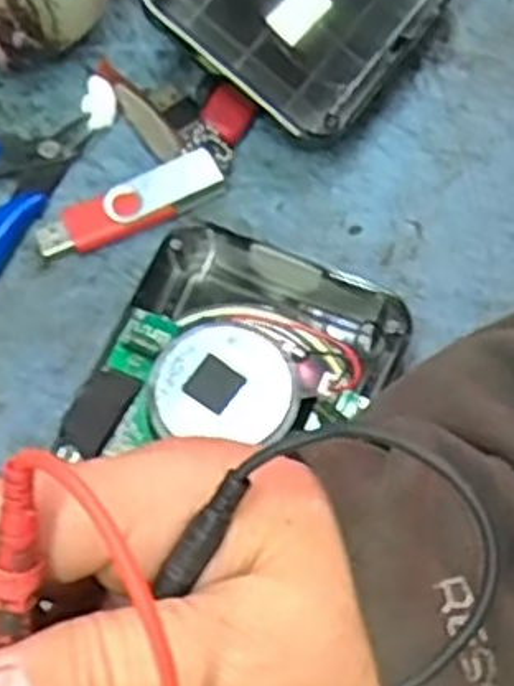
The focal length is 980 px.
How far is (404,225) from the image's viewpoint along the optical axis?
380 mm

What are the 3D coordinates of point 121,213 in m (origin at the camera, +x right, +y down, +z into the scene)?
(-0.051, -0.049, 0.378)

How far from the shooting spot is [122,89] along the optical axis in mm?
401

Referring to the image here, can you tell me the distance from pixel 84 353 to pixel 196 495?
16.1 centimetres

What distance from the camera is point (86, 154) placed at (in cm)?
39.9

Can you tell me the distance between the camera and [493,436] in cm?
23.9

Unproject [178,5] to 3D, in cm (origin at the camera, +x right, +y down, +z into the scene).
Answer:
(-3.0, -13.0, 38.9)

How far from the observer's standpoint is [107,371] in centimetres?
33.7

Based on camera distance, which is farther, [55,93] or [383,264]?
[55,93]

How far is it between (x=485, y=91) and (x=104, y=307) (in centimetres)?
17.8

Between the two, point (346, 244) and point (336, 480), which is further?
point (346, 244)

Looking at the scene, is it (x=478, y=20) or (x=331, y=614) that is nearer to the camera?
(x=331, y=614)

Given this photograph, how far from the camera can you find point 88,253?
0.380 m

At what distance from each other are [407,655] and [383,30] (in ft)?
0.909

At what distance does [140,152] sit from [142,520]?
217 mm

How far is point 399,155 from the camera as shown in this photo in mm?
392

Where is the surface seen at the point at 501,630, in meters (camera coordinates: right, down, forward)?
(0.054, 0.064, 0.212)

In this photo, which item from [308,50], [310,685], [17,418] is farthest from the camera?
[308,50]

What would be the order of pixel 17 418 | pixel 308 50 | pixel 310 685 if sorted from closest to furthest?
pixel 310 685 → pixel 17 418 → pixel 308 50

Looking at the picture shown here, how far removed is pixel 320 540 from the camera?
215 millimetres

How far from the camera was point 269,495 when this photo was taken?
0.720 feet

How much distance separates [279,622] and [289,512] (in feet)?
0.082

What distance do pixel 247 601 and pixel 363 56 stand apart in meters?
0.262
